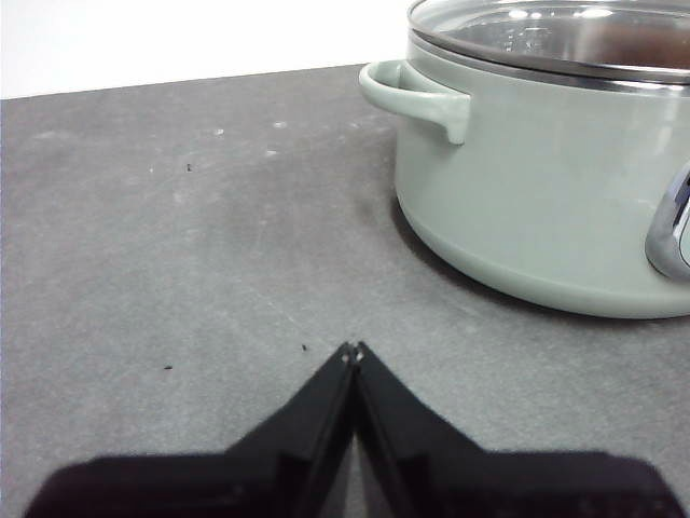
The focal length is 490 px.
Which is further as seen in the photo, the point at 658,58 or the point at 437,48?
the point at 658,58

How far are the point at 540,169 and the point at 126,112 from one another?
51.7 centimetres

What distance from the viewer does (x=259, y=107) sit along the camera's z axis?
58.3cm

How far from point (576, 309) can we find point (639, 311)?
30 millimetres

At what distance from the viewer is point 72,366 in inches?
10.45

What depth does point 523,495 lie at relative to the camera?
52 millimetres

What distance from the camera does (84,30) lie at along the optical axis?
2.015 feet

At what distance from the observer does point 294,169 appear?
0.446 m

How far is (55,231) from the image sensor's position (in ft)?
1.224

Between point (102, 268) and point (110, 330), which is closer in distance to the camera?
point (110, 330)

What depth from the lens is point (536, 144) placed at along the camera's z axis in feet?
0.719

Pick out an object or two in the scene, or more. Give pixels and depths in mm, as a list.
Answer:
- pot (539, 206): 232 mm
- dark grey table (163, 271): 330 mm

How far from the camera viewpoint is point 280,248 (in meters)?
0.348

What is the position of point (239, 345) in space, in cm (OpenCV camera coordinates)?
(-6.3, 4.8, 27.4)

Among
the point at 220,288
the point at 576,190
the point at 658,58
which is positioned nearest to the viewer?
the point at 576,190

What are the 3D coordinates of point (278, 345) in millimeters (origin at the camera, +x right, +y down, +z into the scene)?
(-41, 48, 273)

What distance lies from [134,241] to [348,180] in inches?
7.05

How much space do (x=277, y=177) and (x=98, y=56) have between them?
380mm
